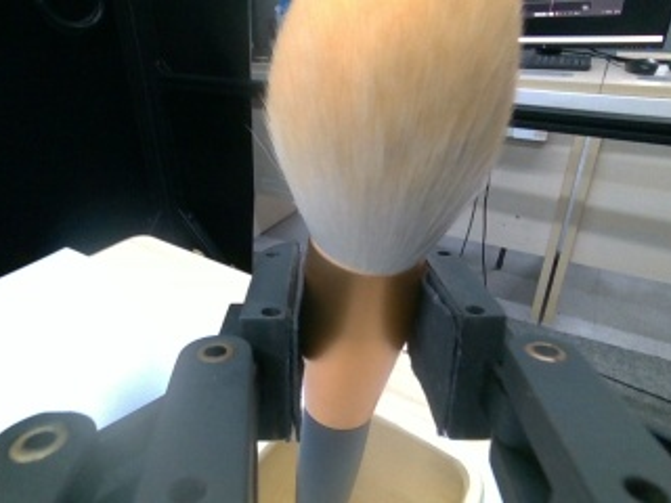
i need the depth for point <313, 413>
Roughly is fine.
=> ~12 centimetres.
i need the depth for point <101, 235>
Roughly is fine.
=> ~148 centimetres.
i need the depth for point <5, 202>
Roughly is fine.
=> ~119 centimetres.
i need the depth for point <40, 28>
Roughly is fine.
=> ~118 centimetres.
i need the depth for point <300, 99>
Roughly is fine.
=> ~7 centimetres.
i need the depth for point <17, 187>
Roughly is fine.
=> ~121 centimetres.
